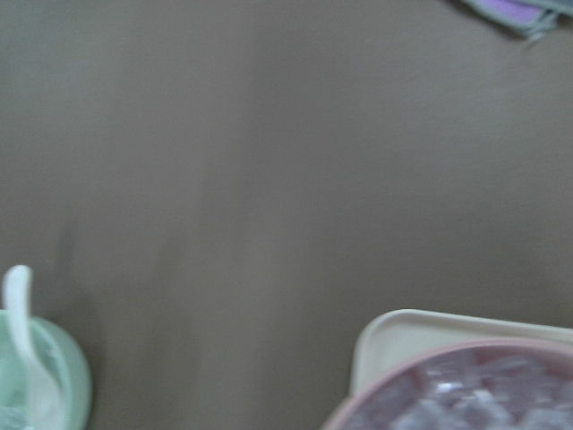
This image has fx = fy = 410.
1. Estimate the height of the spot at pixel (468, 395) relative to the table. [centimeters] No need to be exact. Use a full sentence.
Relative to the table, the height of the spot at pixel (468, 395) is 5 cm.
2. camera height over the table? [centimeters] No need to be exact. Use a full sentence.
The camera is 32 cm above the table.
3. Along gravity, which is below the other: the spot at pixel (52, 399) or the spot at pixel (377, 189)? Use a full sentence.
The one that's lower is the spot at pixel (377, 189).
